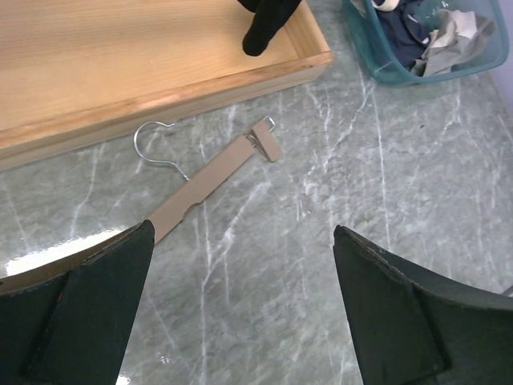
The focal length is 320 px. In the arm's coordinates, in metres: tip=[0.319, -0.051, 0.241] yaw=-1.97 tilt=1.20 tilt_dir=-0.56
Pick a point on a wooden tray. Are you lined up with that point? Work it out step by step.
Wooden tray: at (93, 68)
Going straight down, the gripper lands at: (174, 262)
Offset right in the image ≈ -0.114 m
Offset up in the image ≈ 0.216 m
Image right, in the arm's axes = (cos(yaw), sin(yaw)) = (cos(-1.97), sin(-1.97)) = (-0.389, -0.921)
Image up, in the arm's axes = (-sin(yaw), cos(yaw)) = (0.921, -0.389)
Move = offset right * image right + offset up * image up = -0.114 * (-0.389, -0.921) + 0.216 * (0.921, -0.389) = (0.243, 0.021) m
Goal = tip + move = (0.319, -0.051) + (0.243, 0.021) = (0.562, -0.030) m
Length of the move = sqrt(0.243^2 + 0.021^2) = 0.244 m
Lined up (within 0.02 m)? 0.244 >= 0.02, so no
